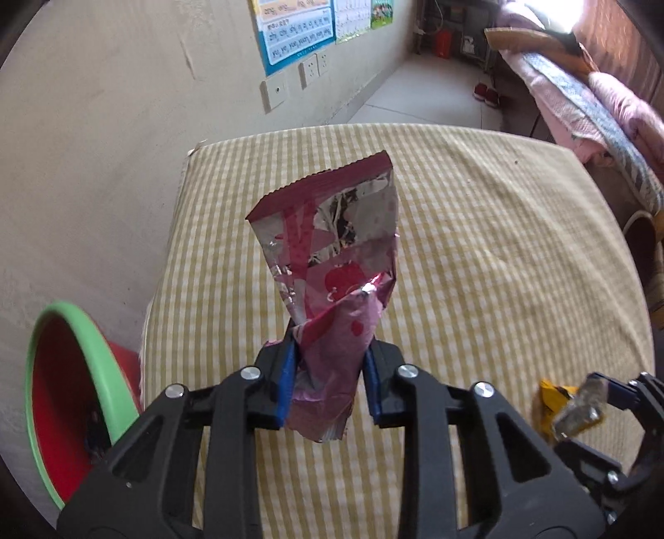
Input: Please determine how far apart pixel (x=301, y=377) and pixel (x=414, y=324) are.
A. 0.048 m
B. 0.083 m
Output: B.
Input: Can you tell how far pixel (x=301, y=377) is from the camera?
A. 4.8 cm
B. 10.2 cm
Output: B.
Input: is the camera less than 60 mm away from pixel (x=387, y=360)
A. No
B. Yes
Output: A.
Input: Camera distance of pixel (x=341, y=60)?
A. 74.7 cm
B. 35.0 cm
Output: A.
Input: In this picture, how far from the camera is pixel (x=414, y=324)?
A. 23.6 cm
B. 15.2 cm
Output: B.
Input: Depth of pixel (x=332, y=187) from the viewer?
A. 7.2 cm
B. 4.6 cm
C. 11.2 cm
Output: C.
